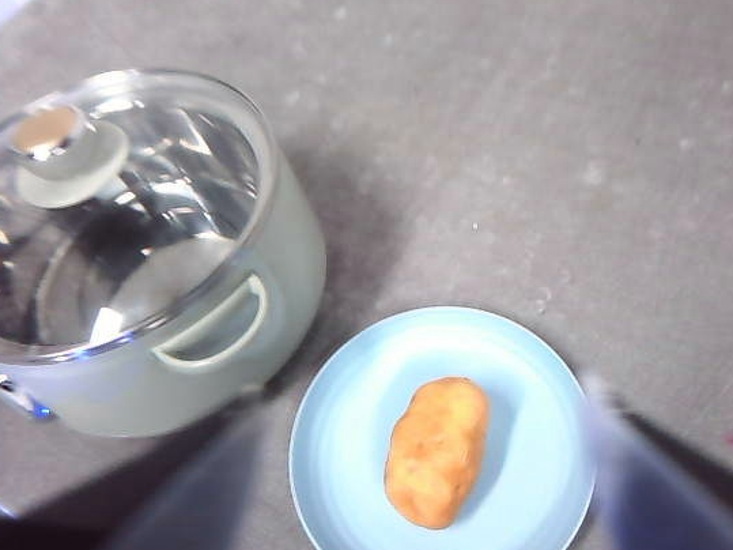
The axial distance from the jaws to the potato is 0.187m.
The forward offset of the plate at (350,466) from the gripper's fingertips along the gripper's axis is 0.230m.
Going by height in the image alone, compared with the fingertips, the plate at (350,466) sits lower.
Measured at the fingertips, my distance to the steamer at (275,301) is 0.284m.
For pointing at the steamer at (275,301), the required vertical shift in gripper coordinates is down.
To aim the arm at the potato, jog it 0.006m right and 0.150m down.
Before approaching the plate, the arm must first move 0.052m left and 0.194m down.
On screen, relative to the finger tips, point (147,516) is lower.
